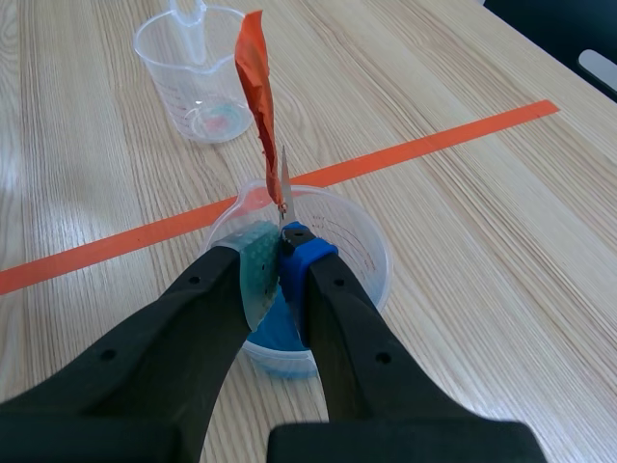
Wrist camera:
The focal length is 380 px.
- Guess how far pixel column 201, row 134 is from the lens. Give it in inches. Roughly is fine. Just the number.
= 13
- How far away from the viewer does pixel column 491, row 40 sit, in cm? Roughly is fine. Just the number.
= 45
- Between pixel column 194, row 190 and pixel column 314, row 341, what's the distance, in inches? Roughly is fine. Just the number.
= 10
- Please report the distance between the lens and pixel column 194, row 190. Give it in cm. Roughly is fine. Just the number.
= 32
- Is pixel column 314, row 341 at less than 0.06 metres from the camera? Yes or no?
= no
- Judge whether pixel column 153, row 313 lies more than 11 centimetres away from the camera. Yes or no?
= no
